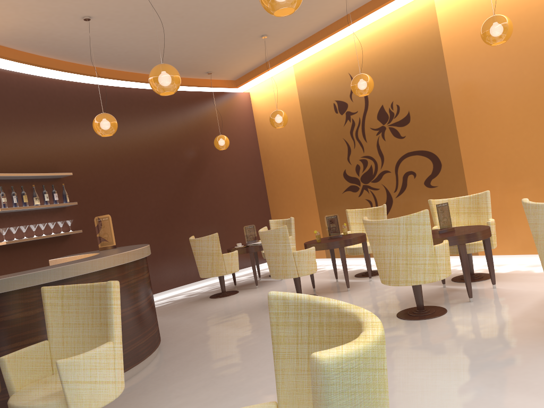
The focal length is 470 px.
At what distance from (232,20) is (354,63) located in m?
2.26

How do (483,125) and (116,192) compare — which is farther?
(116,192)

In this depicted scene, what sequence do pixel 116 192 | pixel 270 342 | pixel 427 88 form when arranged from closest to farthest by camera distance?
1. pixel 270 342
2. pixel 427 88
3. pixel 116 192

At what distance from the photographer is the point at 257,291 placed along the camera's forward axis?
24.2ft

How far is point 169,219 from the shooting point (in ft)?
28.5

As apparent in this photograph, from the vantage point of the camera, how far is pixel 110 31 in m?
6.41

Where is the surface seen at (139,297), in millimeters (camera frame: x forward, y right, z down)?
(4436, -1243, 883)

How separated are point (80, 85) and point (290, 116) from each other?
12.7 ft

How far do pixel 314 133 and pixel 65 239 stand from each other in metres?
4.68

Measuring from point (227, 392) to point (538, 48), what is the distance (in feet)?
17.3

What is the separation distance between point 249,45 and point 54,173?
3710mm

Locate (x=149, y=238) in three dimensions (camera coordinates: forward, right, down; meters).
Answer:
(8.32, -2.17, 0.61)

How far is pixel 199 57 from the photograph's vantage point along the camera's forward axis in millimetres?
8065

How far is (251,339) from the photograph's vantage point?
15.4 feet

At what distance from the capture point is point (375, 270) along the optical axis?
7.44 metres

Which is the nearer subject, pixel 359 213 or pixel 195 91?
pixel 359 213

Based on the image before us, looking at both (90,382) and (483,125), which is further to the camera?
(483,125)

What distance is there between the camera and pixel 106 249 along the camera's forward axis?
18.6ft

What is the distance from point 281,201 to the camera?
32.5 feet

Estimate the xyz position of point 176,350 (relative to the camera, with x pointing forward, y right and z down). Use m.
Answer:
(4.80, -0.98, 1.49)

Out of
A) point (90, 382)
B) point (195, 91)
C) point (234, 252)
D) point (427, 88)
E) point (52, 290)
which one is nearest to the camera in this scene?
point (90, 382)

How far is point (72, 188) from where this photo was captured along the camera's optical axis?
7.28 metres

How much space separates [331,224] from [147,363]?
3.23 m
